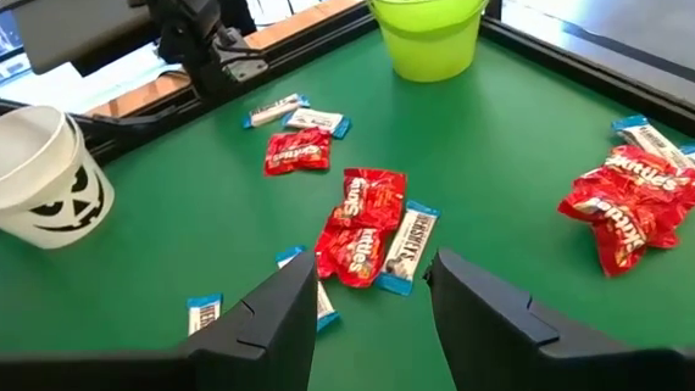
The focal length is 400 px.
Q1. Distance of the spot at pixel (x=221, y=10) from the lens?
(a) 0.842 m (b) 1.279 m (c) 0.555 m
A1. (a) 0.842 m

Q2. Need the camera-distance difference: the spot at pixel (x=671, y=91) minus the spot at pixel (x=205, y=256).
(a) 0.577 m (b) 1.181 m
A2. (b) 1.181 m

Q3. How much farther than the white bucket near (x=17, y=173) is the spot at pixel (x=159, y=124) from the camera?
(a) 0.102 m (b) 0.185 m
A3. (b) 0.185 m

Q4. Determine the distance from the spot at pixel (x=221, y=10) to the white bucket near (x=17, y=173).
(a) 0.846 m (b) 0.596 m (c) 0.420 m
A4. (b) 0.596 m

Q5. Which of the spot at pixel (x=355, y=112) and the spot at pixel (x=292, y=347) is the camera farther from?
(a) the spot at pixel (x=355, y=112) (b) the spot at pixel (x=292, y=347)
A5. (a) the spot at pixel (x=355, y=112)

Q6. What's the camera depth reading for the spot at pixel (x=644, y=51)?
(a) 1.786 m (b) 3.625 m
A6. (a) 1.786 m

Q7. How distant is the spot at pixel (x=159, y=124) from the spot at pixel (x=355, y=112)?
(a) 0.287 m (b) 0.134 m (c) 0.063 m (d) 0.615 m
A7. (a) 0.287 m

